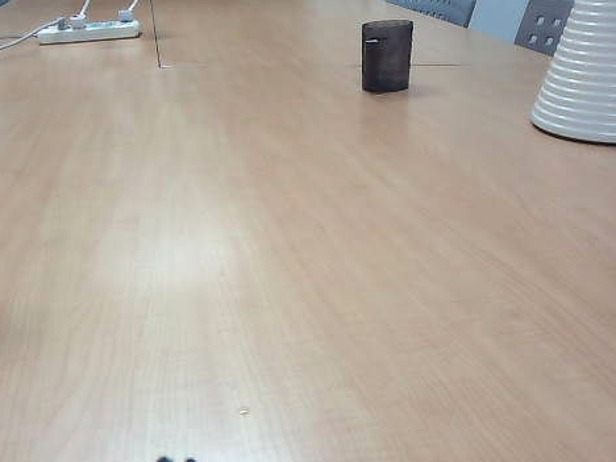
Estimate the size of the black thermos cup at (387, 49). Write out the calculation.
Physical size ~ 10.1 cm
Opposite edges: (387, 20), (387, 91)
Size in the image = 91 - 20 = 71 px
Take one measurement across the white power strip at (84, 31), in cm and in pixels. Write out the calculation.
Physical size ~ 27.2 cm
Opposite edges: (37, 35), (139, 27)
Size in the image = sqrt((139 - 37)**2 + (35 - 27)**2) = 102 px
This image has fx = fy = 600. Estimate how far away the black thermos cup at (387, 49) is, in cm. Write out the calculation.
Distance = focal length * physical size / size in the image = 600 * 10.1 / 71 = 85.4 cm
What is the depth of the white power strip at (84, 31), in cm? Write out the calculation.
Distance = focal length * physical size / size in the image = 600 * 27.2 / 102 = 160.0 cm
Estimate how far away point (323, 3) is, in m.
1.891
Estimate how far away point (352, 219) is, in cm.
53.4
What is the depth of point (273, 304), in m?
0.420
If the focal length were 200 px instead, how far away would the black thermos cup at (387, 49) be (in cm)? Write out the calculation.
Distance = focal length * physical size / size in the image = 200 * 10.1 / 71 = 28.5 cm
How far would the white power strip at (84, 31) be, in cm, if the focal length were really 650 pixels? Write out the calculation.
Distance = focal length * physical size / size in the image = 650 * 27.2 / 102 = 173.3 cm
